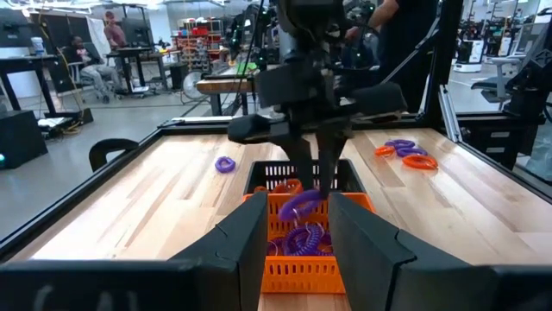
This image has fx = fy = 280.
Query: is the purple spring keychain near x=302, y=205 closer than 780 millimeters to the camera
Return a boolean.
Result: true
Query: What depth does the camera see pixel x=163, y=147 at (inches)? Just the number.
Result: 28.7
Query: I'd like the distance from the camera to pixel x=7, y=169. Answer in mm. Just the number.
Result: 2783
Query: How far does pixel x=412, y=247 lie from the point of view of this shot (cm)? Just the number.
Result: 6.5
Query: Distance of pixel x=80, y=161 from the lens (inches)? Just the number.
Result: 113.6
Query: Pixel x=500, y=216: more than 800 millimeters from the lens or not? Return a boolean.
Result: false
